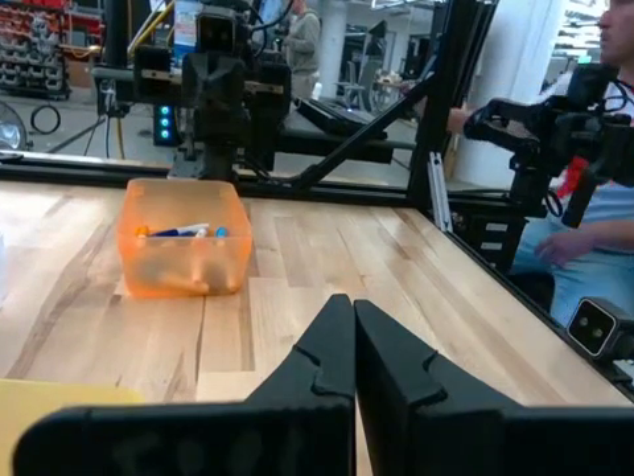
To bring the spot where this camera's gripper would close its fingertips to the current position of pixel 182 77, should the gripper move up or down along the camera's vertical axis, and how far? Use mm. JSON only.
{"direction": "up", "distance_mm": 209}

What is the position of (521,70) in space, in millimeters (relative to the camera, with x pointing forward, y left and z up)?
(3389, -1623, 1330)

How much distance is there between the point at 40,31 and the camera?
3553 mm

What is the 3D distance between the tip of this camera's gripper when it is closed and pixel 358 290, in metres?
0.38

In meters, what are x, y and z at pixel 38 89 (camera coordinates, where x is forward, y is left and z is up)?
(3.658, 2.392, 1.277)

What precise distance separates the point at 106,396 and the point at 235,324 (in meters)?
0.17

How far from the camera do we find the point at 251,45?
528 mm

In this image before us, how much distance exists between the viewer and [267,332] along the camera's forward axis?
1.286 ft

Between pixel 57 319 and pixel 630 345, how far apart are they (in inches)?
20.54

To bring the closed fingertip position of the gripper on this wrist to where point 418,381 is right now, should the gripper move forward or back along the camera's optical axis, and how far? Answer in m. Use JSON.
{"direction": "back", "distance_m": 0.044}

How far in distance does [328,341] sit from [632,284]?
0.93 m

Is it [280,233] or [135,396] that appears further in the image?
[280,233]

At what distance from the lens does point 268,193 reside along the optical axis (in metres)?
0.73

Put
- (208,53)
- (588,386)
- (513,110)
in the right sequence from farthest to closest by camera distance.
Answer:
(513,110), (208,53), (588,386)

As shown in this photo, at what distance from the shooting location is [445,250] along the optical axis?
0.62 metres

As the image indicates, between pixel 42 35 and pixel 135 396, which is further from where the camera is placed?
pixel 42 35

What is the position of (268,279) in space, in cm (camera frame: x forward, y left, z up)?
(48.2, 5.4, -4.7)

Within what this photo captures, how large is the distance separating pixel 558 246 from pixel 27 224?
90.4cm

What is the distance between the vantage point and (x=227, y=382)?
1.050 ft

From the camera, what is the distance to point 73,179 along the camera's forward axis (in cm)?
66.7

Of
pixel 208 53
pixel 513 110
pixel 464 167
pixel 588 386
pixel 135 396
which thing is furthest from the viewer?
pixel 464 167

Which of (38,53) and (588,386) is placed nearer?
(588,386)

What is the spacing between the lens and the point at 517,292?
0.52 m

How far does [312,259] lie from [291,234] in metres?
0.08

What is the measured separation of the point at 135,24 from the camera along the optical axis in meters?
1.01

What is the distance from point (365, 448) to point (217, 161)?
49.0 centimetres

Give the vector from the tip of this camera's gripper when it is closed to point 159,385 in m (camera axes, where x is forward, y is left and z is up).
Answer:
(0.199, 0.125, -0.087)
